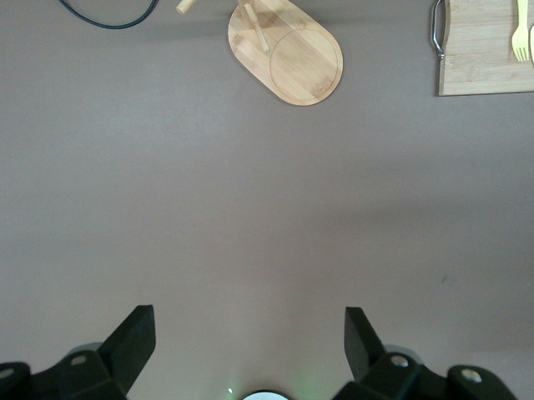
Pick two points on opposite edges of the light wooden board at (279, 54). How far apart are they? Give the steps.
Real span ≈ 13.5 cm
Endpoints: (259, 79), (310, 18)
Span in pixels = √((310 − 259)² + (79 − 18)²) = 80 px
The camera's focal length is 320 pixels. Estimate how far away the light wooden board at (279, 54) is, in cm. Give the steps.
Distance from the camera = focal length × real span ÷ span in pixels = 320 × 13.5 ÷ 80 = 54.0 cm
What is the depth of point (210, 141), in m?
0.607
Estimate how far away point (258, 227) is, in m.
0.640
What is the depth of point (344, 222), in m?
0.634
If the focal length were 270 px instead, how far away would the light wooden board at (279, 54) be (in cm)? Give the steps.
Distance from the camera = focal length × real span ÷ span in pixels = 270 × 13.5 ÷ 80 = 45.6 cm
